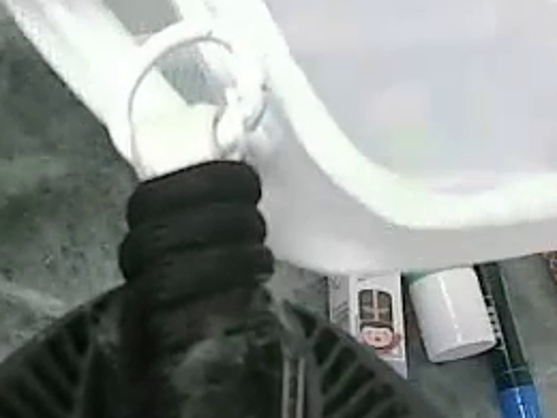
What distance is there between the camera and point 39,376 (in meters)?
0.110

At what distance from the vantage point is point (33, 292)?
256 mm

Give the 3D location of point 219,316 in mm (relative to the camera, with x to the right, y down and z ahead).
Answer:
(-8, 14, 124)

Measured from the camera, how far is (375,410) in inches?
4.32

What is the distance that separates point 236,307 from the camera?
12.5 centimetres

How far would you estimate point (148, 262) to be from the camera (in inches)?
4.98

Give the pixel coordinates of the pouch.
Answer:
(427, 52)

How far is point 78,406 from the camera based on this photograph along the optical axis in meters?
0.108

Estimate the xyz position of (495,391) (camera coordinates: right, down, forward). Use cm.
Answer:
(6.2, 5.2, 27.9)

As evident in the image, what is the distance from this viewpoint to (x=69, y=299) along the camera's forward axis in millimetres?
258

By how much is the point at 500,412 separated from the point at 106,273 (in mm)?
117

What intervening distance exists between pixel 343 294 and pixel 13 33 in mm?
125

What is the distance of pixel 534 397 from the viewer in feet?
0.903
